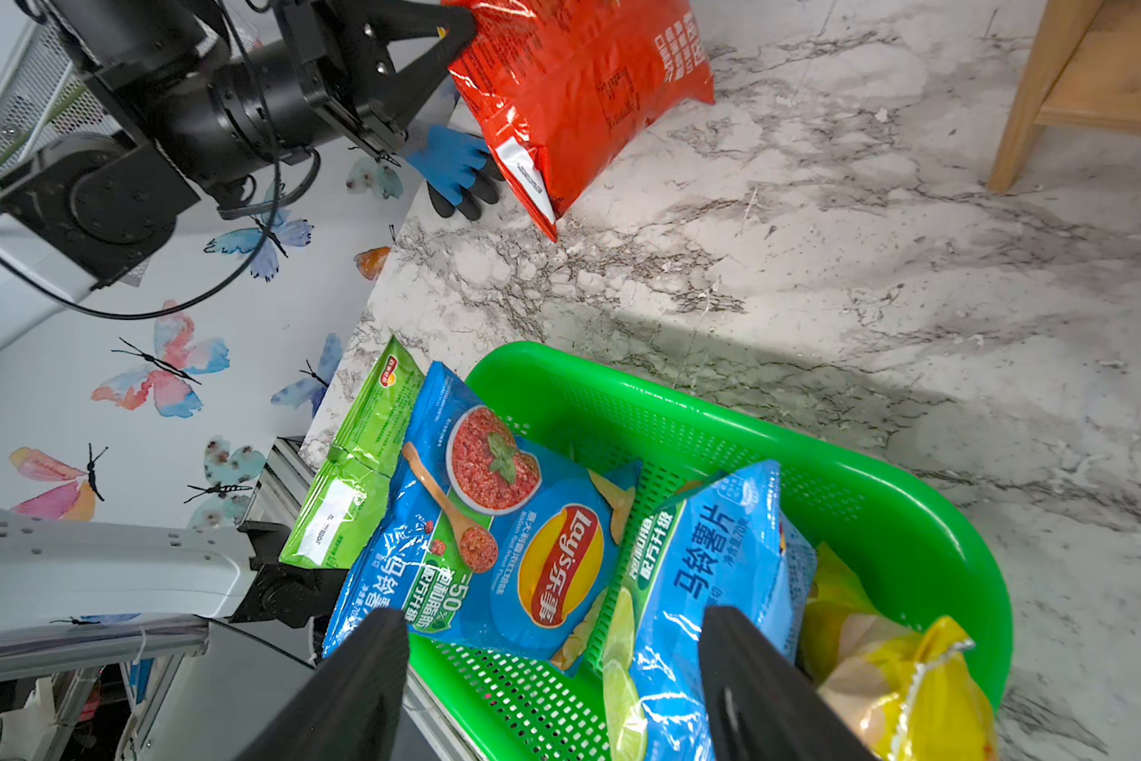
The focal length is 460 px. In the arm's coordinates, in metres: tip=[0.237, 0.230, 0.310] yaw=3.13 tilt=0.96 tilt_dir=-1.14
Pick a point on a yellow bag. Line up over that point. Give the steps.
Yellow bag: at (893, 678)
Where the gripper would land: (691, 603)
Offset right in the picture: about 0.063 m
Offset up in the picture: about -0.018 m
Picture right, in the arm's axes = (cos(yaw), sin(yaw)) = (cos(3.13), sin(3.13)) = (-1.000, 0.012)
Picture up, in the arm's axes = (-sin(yaw), cos(yaw)) = (-0.012, -1.000)
Move = offset right * picture right + offset up * picture up = 0.063 * (-1.000, 0.012) + (-0.018) * (-0.012, -1.000) = (-0.063, 0.019) m
Target = tip + move = (0.237, 0.230) + (-0.063, 0.019) = (0.174, 0.249) m
Distance to move = sqrt((-0.063)^2 + 0.019^2) = 0.066 m
Lined up already (within 0.02 m)? 0.066 >= 0.02, so no
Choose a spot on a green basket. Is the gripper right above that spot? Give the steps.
Green basket: at (531, 741)
Where the gripper would land: (691, 603)
Offset right in the picture: about -0.159 m
Offset up in the picture: about -0.099 m
Picture right, in the arm's axes = (cos(yaw), sin(yaw)) = (cos(3.13), sin(3.13)) = (-1.000, 0.012)
Picture up, in the arm's axes = (-sin(yaw), cos(yaw)) = (-0.012, -1.000)
Move = offset right * picture right + offset up * picture up = -0.159 * (-1.000, 0.012) + (-0.099) * (-0.012, -1.000) = (0.160, 0.097) m
Target = tip + move = (0.237, 0.230) + (0.160, 0.097) = (0.397, 0.327) m
Distance to move = sqrt(0.160^2 + 0.097^2) = 0.187 m
Lined up (within 0.02 m)? 0.187 >= 0.02, so no
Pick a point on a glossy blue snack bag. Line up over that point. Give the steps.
Glossy blue snack bag: at (490, 554)
Where the gripper would land: (691, 603)
Offset right in the picture: about -0.130 m
Offset up in the picture: about 0.018 m
Picture right, in the arm's axes = (cos(yaw), sin(yaw)) = (cos(3.13), sin(3.13)) = (-1.000, 0.012)
Picture up, in the arm's axes = (-sin(yaw), cos(yaw)) = (-0.012, -1.000)
Move = offset right * picture right + offset up * picture up = -0.130 * (-1.000, 0.012) + 0.018 * (-0.012, -1.000) = (0.130, -0.020) m
Target = tip + move = (0.237, 0.230) + (0.130, -0.020) = (0.367, 0.210) m
Distance to move = sqrt(0.130^2 + (-0.020)^2) = 0.132 m
Lined up already (within 0.02 m)? 0.132 >= 0.02, so no
